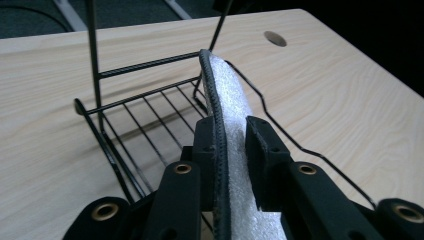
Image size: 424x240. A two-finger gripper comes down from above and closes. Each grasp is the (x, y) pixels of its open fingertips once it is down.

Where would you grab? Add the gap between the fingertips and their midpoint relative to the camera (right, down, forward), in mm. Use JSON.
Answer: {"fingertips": [[85, 171], [121, 148]], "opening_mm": 28, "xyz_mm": [-76, 28, 153]}

